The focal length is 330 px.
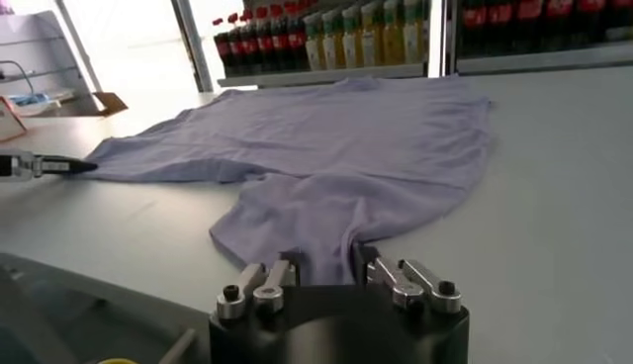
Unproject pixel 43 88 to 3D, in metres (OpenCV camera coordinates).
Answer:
(-2.249, -0.790, 2.641)

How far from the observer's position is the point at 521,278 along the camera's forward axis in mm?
185

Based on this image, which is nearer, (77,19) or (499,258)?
(499,258)

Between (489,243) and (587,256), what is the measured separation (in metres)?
0.052

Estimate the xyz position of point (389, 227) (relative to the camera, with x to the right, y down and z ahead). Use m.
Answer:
(0.050, 0.030, 0.238)

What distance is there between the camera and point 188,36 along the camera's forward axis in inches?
52.20

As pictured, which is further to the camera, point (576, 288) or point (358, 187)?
point (358, 187)

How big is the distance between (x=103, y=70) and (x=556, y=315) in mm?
3368

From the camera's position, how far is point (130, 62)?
255.9cm

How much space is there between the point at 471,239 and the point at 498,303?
0.051 m

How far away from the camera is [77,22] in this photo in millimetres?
2544

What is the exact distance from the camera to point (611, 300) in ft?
0.544

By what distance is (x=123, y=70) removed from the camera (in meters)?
2.636

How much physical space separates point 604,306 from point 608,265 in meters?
0.031

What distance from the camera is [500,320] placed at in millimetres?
166

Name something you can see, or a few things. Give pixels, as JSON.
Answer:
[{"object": "cloth", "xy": [326, 158]}]

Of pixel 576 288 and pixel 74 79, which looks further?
pixel 74 79

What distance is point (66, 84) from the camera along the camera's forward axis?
9.074 feet
